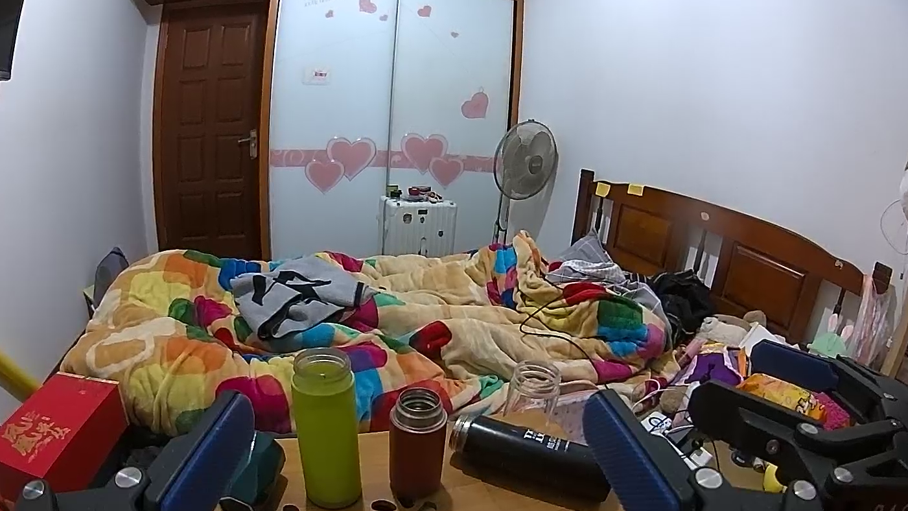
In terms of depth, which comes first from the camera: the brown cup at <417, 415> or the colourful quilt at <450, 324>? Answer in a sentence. Of the brown cup at <417, 415> and the colourful quilt at <450, 324>, the one in front from the camera's view is the brown cup.
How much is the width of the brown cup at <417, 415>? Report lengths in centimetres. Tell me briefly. Measured across, the brown cup at <417, 415> comes to 6 cm.
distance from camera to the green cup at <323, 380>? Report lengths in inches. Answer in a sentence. Relative to the camera, the green cup at <323, 380> sits at a depth of 14 in.
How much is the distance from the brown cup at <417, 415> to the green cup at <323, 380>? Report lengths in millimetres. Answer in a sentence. The brown cup at <417, 415> and the green cup at <323, 380> sit about 102 mm from each other.
